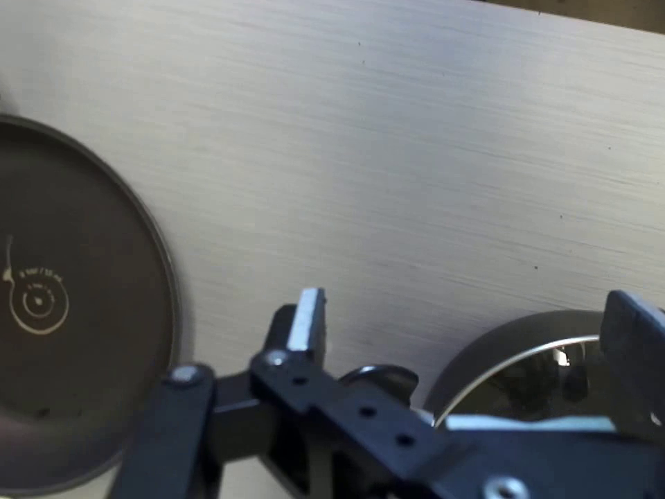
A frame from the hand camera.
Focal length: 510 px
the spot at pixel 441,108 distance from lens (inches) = 15.8
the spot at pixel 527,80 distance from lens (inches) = 15.3
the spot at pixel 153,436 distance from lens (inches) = 3.6
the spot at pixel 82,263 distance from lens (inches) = 18.3
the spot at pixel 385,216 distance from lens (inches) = 16.5
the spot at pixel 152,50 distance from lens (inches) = 17.5
